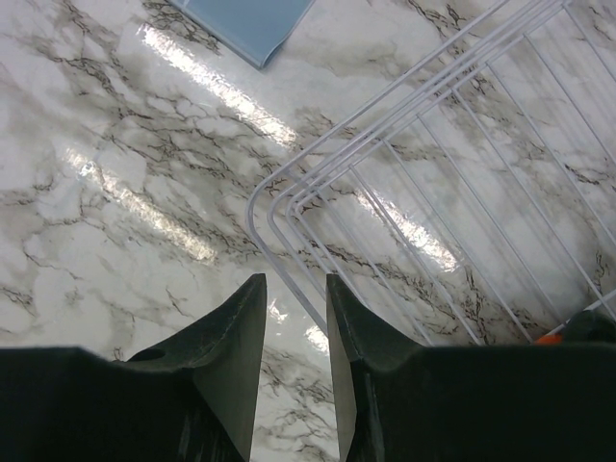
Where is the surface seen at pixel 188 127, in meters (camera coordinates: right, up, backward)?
(-0.097, 0.083, -0.297)

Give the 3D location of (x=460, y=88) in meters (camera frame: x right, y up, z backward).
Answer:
(0.114, 0.110, -0.286)

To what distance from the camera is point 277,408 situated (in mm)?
322

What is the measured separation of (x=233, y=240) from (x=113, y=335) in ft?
0.443

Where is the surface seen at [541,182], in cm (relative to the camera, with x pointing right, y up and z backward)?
(18.0, 3.9, -29.2)

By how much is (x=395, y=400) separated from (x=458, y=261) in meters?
0.279

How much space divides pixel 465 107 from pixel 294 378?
0.253m

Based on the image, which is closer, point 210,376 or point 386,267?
point 210,376

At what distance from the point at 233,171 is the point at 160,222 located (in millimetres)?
74

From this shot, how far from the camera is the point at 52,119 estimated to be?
301 millimetres

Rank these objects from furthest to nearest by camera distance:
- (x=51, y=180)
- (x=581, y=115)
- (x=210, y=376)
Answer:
(x=51, y=180) > (x=581, y=115) > (x=210, y=376)

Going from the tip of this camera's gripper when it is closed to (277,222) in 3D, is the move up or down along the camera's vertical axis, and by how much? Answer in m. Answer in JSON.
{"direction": "up", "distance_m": 0.028}

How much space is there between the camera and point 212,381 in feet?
0.229

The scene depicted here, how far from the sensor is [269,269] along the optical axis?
308mm

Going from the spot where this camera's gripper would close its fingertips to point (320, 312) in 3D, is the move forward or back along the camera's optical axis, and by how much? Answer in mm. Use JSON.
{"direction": "forward", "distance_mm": 162}

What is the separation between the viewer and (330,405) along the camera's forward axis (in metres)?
0.320

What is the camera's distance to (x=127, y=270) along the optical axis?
1.027 feet

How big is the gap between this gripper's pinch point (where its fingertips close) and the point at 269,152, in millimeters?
172

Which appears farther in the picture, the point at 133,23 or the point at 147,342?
the point at 147,342

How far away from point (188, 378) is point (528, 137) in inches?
12.29

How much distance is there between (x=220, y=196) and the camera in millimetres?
303

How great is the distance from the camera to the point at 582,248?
29.6cm

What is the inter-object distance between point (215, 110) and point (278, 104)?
0.050 m

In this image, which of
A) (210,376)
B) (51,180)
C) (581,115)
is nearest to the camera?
(210,376)

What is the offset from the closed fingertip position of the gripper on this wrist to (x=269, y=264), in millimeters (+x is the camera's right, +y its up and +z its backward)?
(-27, -6, -159)

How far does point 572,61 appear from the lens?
28.1cm
